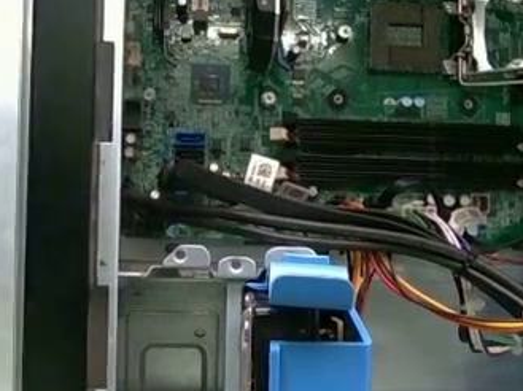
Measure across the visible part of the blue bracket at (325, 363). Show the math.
Actual size: about 2.0 cm
Opposite edges: (269, 363), (371, 363)
Apparent size = 371 - 269 = 102 px
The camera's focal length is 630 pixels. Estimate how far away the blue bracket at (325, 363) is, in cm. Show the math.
Distance from the camera = focal length * actual size / apparent size = 630 * 2.0 / 102 = 12.4 cm
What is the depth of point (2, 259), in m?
0.363
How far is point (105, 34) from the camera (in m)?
0.197
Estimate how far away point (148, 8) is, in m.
0.352
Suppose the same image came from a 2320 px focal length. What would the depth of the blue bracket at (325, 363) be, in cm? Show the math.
Distance from the camera = focal length * actual size / apparent size = 2320 * 2.0 / 102 = 45.5 cm
